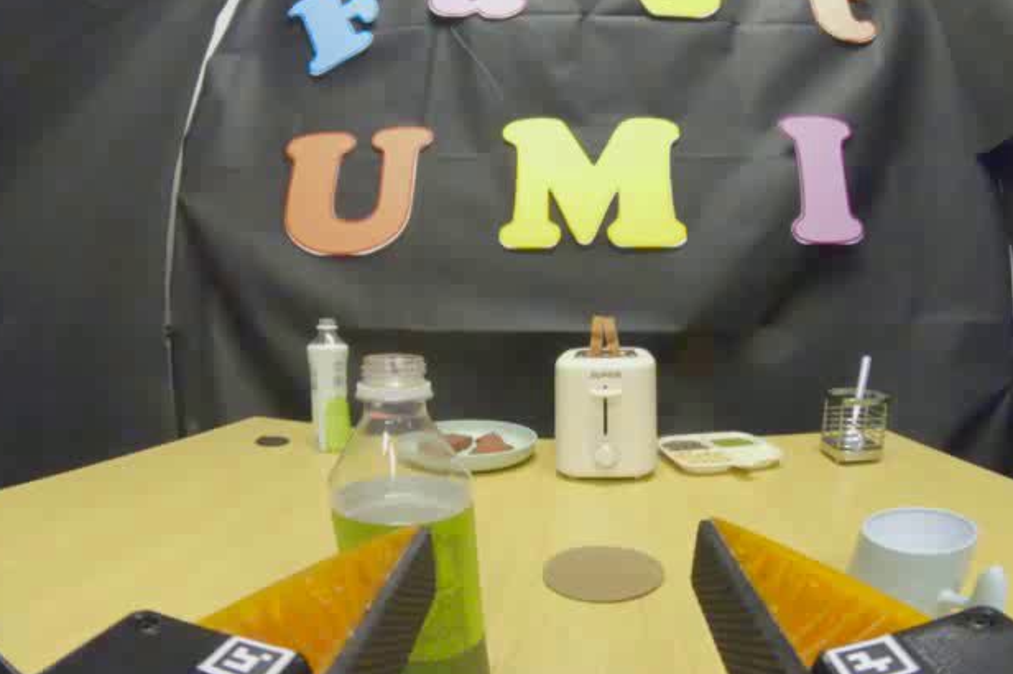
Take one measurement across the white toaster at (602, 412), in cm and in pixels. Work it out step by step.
Real size ≈ 11.6 cm
Opposite edges: (556, 412), (655, 412)
Size in the image = 655 − 556 = 99 px
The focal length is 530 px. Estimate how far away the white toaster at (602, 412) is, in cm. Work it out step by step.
Depth = focal length × real size ÷ size in the image = 530 × 11.6 ÷ 99 = 62.1 cm
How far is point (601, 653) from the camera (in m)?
0.24
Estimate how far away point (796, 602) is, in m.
0.09
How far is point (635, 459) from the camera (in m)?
0.60
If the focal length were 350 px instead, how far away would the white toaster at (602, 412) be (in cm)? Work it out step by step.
Depth = focal length × real size ÷ size in the image = 350 × 11.6 ÷ 99 = 41.0 cm
